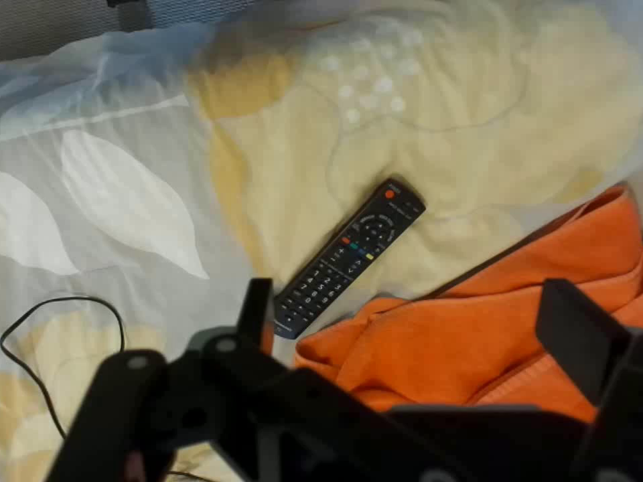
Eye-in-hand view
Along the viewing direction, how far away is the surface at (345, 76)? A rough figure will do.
It's roughly 18 inches from the lens.
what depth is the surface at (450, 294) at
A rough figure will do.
It's roughly 20 inches from the lens.
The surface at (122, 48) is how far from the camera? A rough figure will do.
20 inches from the camera.
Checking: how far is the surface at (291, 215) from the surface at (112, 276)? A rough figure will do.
I get 8 inches.
